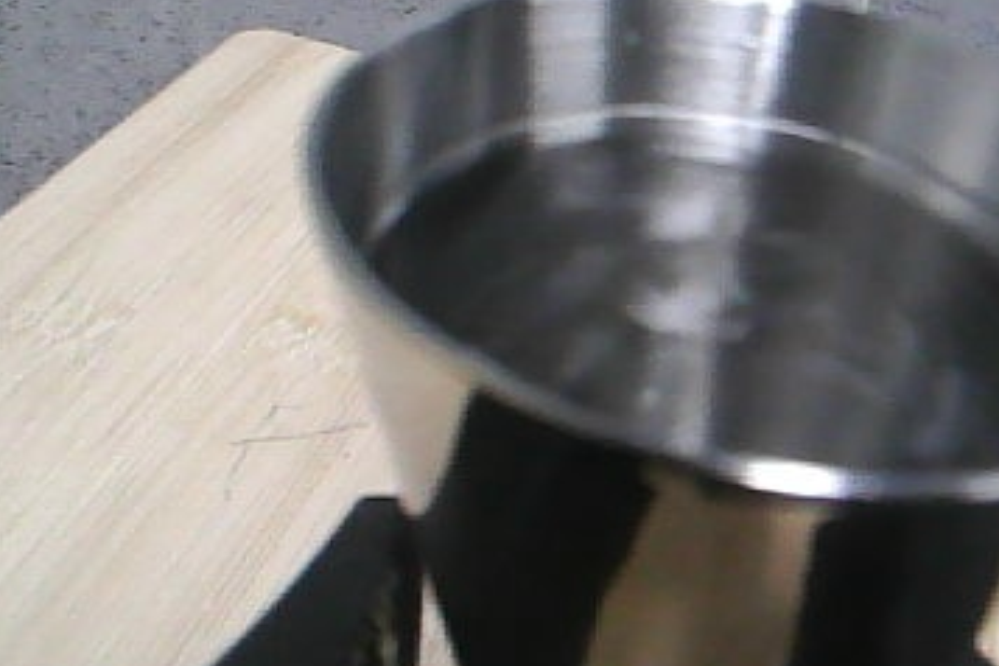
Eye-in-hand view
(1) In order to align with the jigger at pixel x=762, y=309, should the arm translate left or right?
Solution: It's right for the jigger at pixel x=762, y=309.
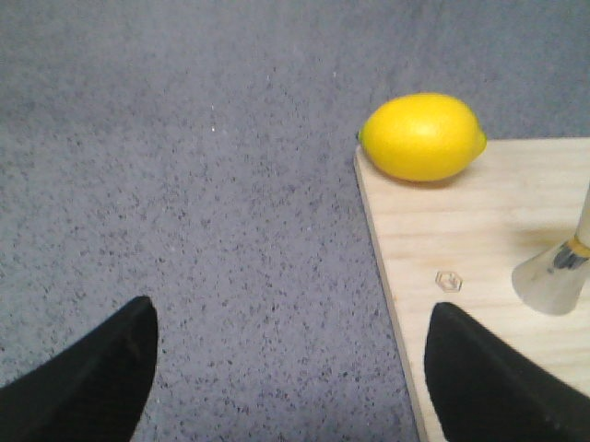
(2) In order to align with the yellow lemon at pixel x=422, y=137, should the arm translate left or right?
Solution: It's right for the yellow lemon at pixel x=422, y=137.
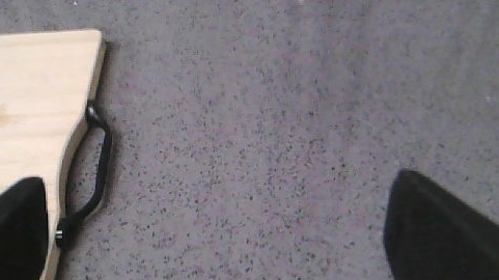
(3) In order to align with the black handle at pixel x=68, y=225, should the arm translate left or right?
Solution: It's left for the black handle at pixel x=68, y=225.
